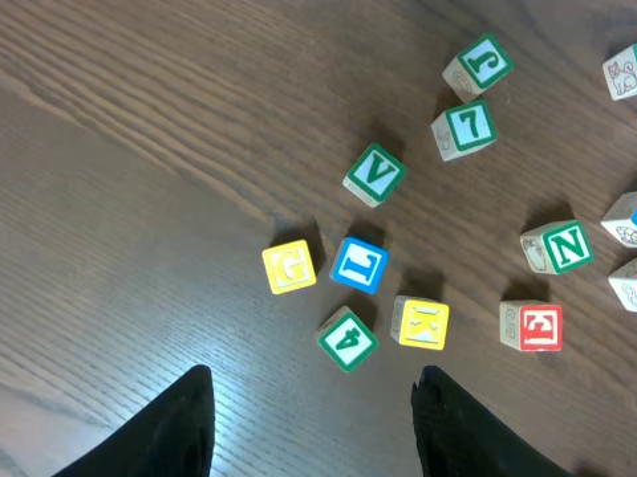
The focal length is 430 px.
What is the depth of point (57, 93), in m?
0.313
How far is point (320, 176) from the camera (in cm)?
31.6
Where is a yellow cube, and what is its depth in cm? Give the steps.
Pixel: (288, 265)
Edges: (283, 244), (294, 289)
Apparent size = sqrt((294 - 283)^2 + (289 - 244)^2) = 46 px
Physical size: about 3.0 cm
Depth = focal length * physical size / apparent size = 430 * 3.0 / 46 = 28.0 cm
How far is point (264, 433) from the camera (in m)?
0.309
